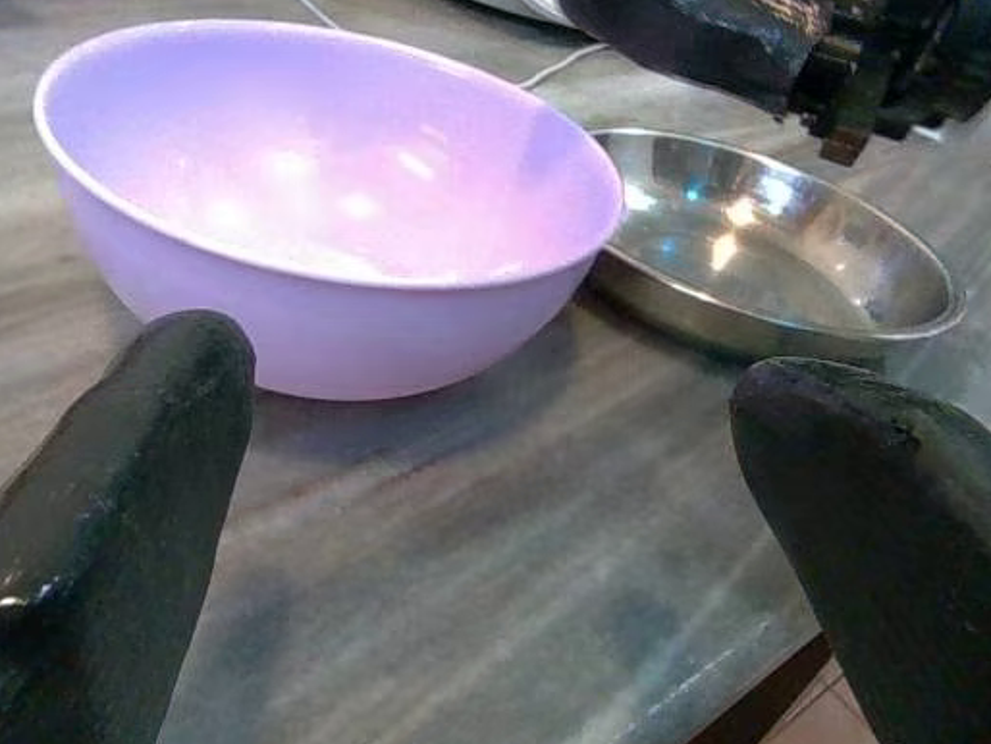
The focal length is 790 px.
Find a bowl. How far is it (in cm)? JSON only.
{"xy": [330, 186], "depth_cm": 26.4}
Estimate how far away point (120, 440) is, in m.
0.07
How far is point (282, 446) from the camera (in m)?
0.19
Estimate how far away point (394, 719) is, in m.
0.15
